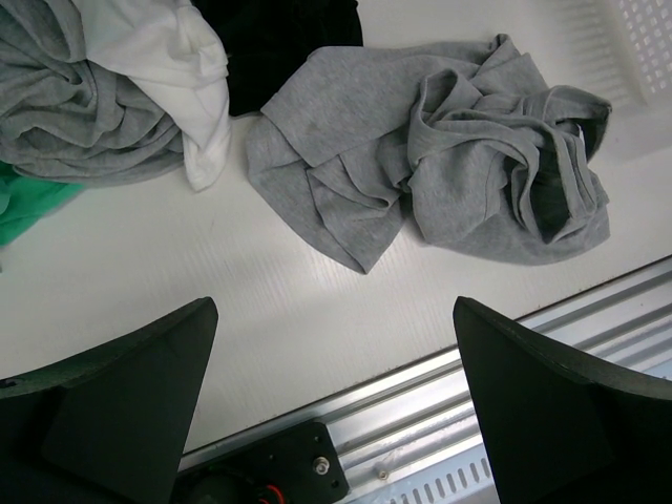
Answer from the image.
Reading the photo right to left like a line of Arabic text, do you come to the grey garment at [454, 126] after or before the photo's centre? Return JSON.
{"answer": "before"}
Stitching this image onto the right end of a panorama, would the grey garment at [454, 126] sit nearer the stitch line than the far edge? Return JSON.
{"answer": "no"}
